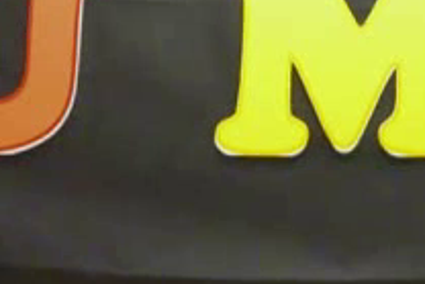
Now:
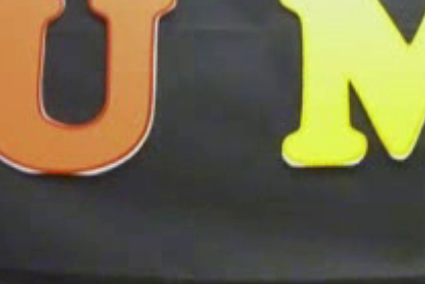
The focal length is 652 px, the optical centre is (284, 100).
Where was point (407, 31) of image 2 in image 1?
[360, 11]
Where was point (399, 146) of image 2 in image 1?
[344, 137]
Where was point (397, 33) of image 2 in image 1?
[348, 13]
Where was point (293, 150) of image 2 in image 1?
[227, 136]
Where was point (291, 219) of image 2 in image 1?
[222, 212]
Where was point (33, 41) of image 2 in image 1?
out of view
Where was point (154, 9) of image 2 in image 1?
out of view
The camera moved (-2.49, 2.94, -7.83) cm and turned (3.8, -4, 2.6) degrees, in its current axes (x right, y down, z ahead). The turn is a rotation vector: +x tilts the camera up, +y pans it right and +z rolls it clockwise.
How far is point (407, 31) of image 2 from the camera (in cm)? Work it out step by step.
Match in image 1: (360, 11)
Lens distortion: too large to triangulate
Depth by eye ≈ 84.6 cm
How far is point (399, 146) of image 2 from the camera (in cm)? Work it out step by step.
Match in image 1: (344, 137)
Lens distortion: too large to triangulate
Depth by eye ≈ 81.7 cm
